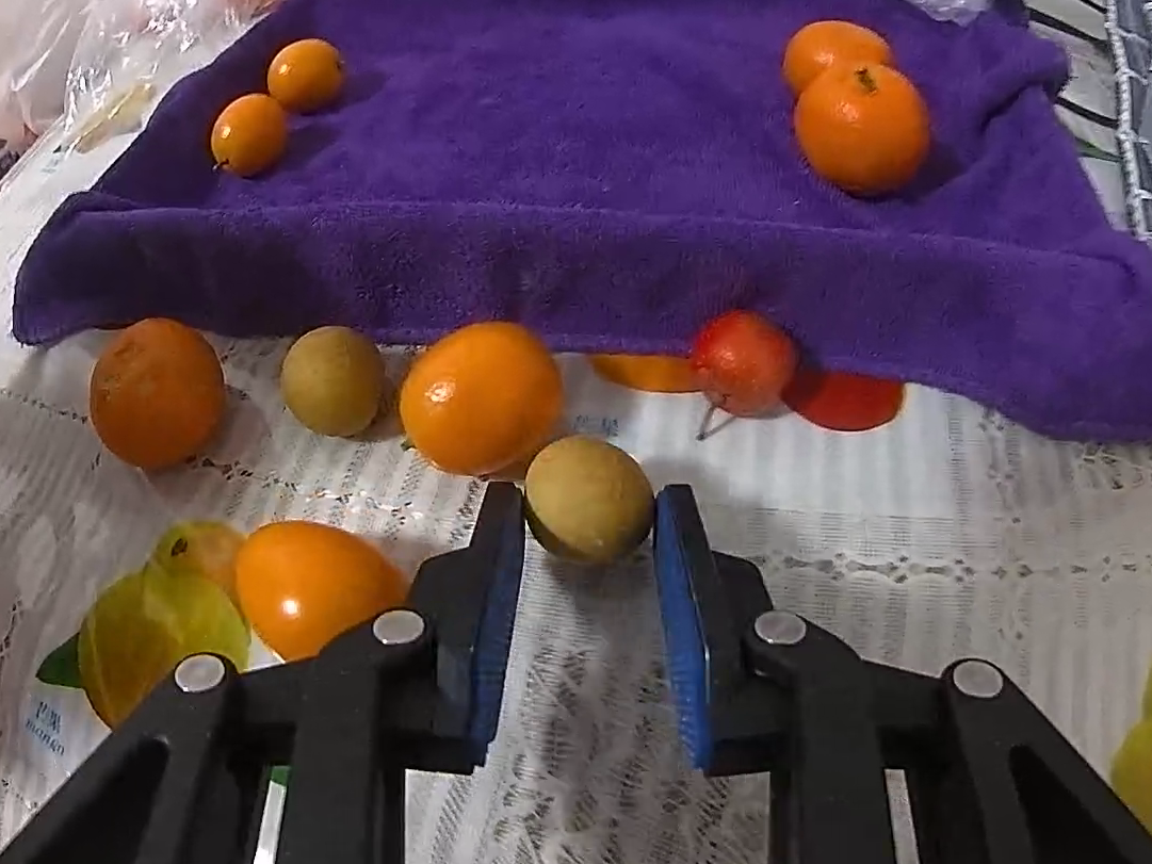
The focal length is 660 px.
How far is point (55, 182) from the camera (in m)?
0.283
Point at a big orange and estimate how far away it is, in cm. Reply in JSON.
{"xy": [311, 581], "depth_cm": 10.9}
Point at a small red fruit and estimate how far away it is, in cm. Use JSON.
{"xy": [744, 359], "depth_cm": 14.0}
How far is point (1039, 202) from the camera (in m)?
0.156
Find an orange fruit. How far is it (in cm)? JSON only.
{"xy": [158, 384], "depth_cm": 14.2}
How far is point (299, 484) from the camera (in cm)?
15.1
